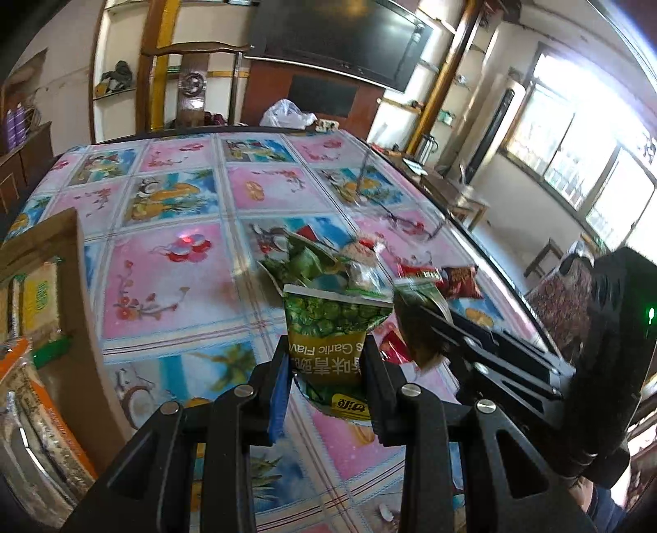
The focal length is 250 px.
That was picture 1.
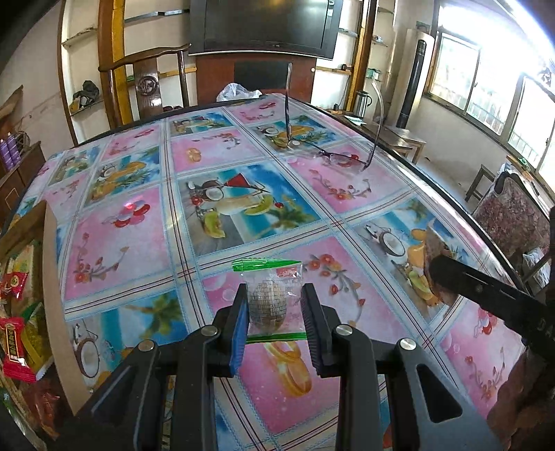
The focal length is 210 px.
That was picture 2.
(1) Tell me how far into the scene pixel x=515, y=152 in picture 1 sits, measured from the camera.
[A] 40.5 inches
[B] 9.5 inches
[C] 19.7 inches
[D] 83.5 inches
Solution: D
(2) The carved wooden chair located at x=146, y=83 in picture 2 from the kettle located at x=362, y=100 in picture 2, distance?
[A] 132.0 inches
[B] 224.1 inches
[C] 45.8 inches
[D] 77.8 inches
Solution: D
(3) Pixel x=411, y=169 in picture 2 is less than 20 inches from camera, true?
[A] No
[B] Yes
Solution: B
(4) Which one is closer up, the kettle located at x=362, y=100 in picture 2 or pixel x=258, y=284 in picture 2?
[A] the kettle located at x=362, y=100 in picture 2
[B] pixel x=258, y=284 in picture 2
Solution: B
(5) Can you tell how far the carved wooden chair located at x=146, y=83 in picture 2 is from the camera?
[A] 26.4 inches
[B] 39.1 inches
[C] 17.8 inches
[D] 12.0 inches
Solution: A
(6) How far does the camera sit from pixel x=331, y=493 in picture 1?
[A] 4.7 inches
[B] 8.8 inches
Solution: A
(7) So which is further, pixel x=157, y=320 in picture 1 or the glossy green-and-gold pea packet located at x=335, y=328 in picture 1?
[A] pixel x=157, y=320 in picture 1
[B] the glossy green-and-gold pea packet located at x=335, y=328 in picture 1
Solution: A
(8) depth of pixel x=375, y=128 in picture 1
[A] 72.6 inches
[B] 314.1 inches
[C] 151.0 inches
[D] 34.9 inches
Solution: A
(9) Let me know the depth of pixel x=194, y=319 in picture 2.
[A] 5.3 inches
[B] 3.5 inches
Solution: A
